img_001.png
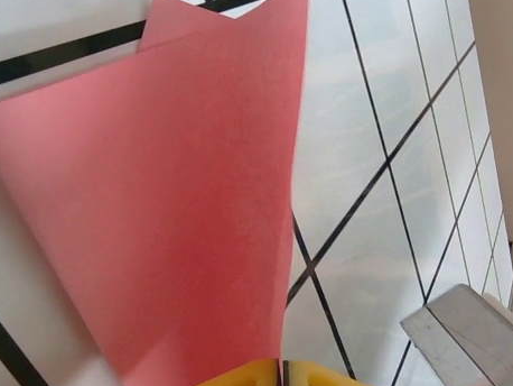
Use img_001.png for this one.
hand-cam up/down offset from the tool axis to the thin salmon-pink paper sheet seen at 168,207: up: 26 millimeters
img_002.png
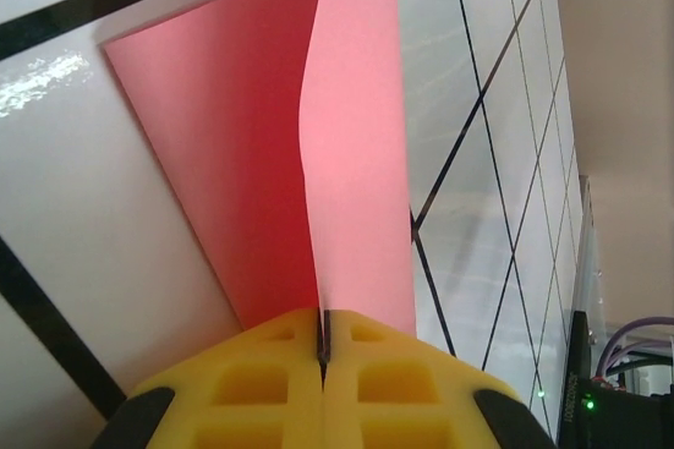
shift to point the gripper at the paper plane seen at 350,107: right: 6 millimeters; up: 35 millimeters
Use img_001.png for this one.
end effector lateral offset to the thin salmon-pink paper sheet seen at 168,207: left: 28 millimeters
